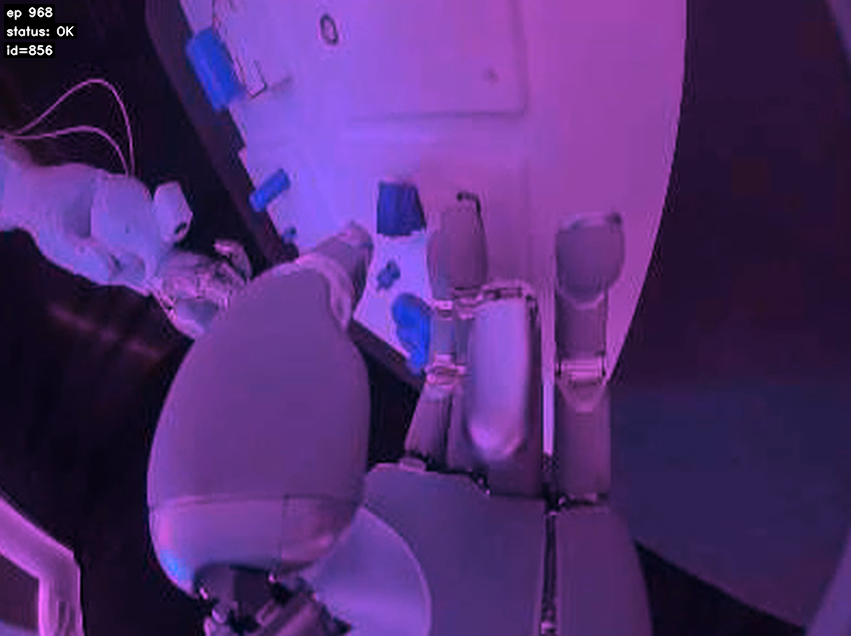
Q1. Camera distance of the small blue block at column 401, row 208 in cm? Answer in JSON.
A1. {"answer_cm": 14.7}

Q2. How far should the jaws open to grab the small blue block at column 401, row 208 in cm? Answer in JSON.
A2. {"answer_cm": 2.4}

